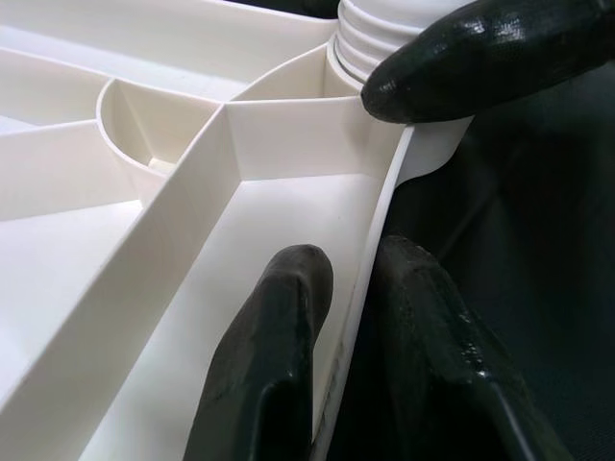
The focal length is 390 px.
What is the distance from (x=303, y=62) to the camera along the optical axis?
157mm

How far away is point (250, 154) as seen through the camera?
15.4 cm

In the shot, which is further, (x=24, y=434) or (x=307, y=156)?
(x=307, y=156)

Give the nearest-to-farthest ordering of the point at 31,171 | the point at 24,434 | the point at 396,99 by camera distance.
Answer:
1. the point at 24,434
2. the point at 396,99
3. the point at 31,171

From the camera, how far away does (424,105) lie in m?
0.107

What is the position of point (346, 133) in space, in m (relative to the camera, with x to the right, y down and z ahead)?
(0.013, -0.036, 0.147)

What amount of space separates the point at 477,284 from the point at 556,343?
0.090 feet

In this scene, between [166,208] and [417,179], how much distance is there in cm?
9.2

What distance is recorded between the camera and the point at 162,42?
0.182m

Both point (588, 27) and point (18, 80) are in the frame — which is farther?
point (18, 80)

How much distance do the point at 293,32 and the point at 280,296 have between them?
131 mm

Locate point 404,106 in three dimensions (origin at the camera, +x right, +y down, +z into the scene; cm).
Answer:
(2.6, -3.4, 10.9)

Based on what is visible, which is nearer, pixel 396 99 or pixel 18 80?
pixel 396 99

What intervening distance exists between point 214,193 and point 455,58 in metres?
0.093

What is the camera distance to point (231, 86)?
0.596ft

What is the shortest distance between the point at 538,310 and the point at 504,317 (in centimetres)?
1.2

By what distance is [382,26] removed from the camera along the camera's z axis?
0.112 metres

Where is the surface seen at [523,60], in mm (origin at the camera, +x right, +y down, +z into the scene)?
(50, -40, 92)

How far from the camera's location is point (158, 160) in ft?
0.535

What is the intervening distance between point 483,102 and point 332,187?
0.231ft

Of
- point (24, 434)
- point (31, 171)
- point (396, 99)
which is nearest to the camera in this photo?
point (24, 434)

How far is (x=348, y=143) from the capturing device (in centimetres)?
15.1

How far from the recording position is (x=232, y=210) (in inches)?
6.20
